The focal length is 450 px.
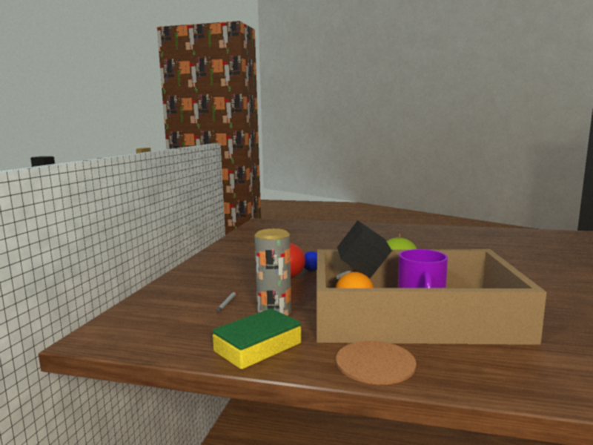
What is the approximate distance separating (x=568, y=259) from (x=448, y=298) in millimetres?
531

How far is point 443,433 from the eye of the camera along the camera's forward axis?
1390mm

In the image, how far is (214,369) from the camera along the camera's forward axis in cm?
56.2

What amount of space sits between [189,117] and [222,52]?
14.23 inches

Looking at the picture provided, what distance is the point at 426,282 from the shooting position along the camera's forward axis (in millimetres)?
646

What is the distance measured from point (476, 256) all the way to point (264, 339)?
414 mm

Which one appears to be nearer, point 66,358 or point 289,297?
point 66,358

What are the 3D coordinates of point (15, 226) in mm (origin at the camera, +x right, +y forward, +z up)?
(-424, 686, -6)

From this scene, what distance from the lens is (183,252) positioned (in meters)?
1.21

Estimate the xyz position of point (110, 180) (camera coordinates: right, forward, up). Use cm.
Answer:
(-36.8, 90.1, 8.3)

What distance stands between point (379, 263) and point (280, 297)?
0.534 ft

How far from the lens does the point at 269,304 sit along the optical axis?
0.69 m

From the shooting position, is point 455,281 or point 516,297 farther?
point 455,281

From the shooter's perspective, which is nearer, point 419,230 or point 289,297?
point 289,297

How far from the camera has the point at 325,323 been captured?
0.62 metres

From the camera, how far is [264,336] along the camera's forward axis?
57.7 cm

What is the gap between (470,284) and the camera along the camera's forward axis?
79.2cm
